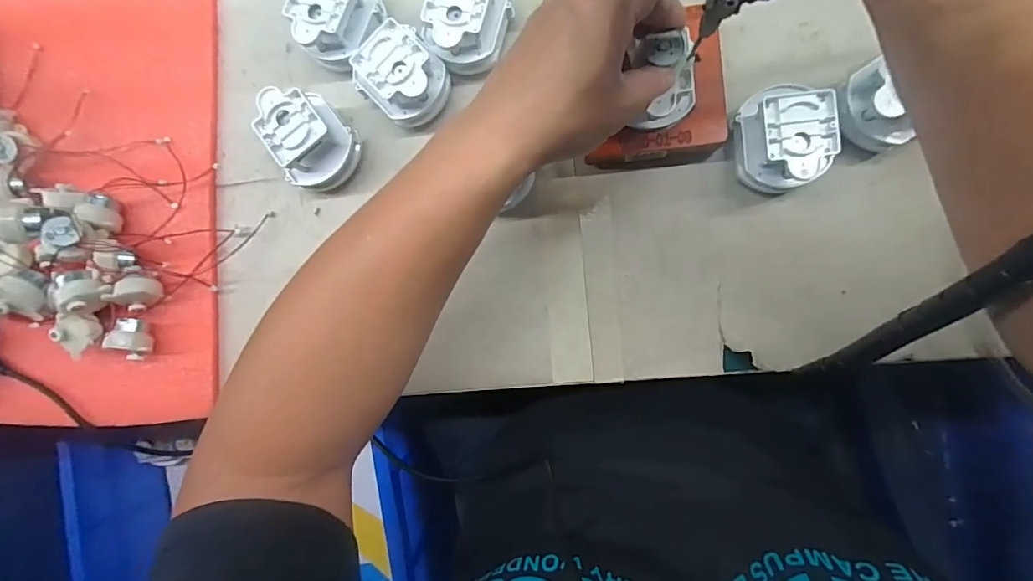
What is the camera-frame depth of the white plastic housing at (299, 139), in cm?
37.1
